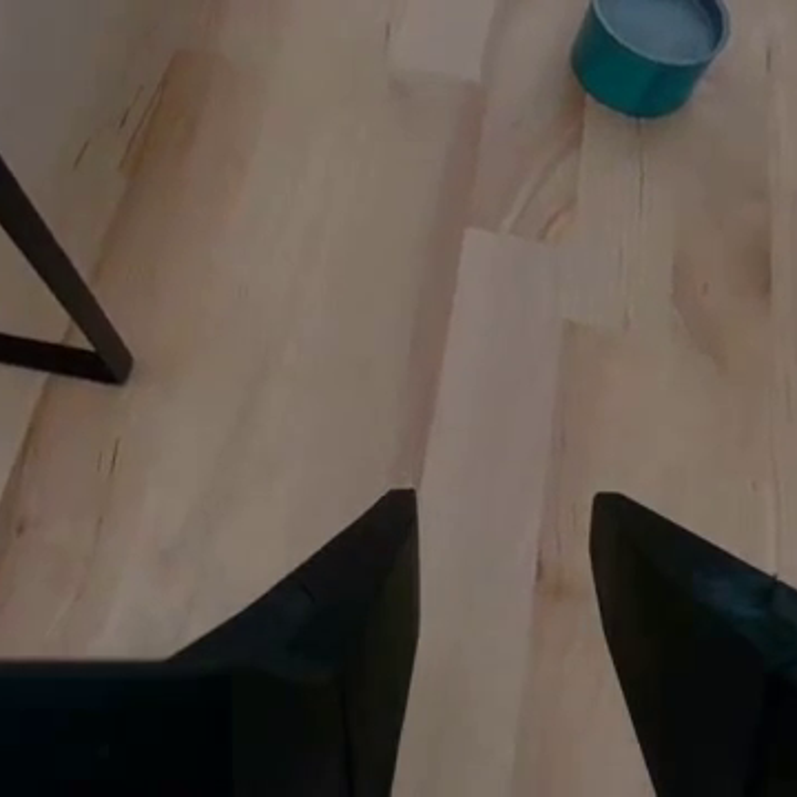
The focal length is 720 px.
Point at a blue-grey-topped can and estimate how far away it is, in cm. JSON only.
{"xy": [649, 43], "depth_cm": 32.4}
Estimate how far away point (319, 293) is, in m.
0.282
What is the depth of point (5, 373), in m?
0.253
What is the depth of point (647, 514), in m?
0.097
